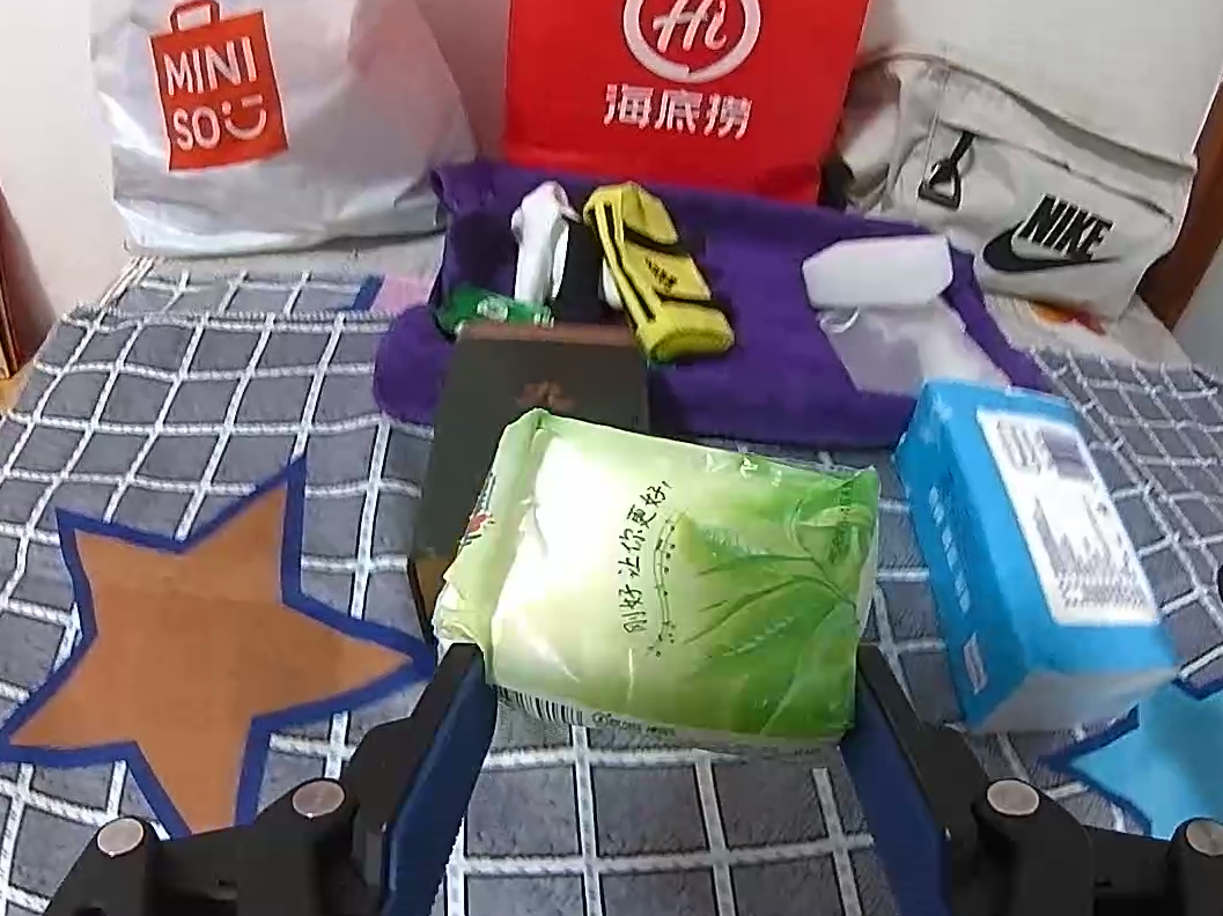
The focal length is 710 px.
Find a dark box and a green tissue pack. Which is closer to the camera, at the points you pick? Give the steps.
Dark box: pixel (503, 367), depth ~ 26.7 cm
Green tissue pack: pixel (690, 591), depth ~ 11.4 cm
Compare the depths: 11.4 < 26.7
Closer: green tissue pack
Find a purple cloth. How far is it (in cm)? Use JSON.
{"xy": [767, 246], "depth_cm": 47.8}
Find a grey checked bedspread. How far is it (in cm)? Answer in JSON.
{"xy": [697, 905], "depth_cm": 19.9}
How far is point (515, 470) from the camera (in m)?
0.130
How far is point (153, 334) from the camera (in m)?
0.325
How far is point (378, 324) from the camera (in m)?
0.365
